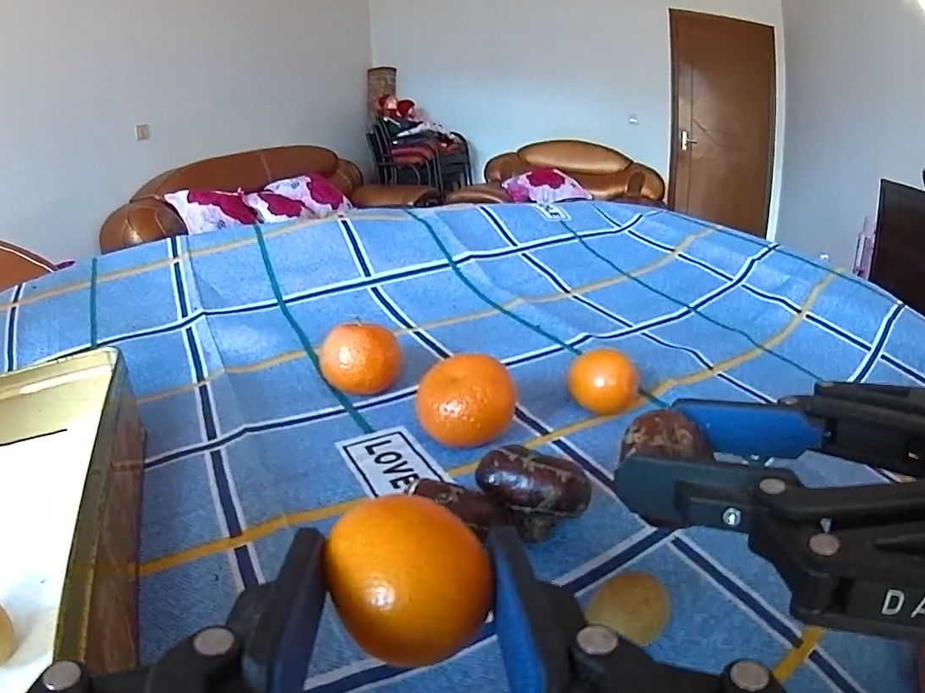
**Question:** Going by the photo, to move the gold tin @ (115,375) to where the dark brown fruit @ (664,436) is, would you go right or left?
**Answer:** right

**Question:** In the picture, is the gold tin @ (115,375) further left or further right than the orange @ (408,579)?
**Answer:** left

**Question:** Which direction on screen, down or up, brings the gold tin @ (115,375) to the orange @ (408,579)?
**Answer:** down

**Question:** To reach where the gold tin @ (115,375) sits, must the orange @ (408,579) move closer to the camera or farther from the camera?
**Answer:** farther

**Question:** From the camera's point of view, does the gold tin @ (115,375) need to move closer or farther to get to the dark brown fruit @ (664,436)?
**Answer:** closer

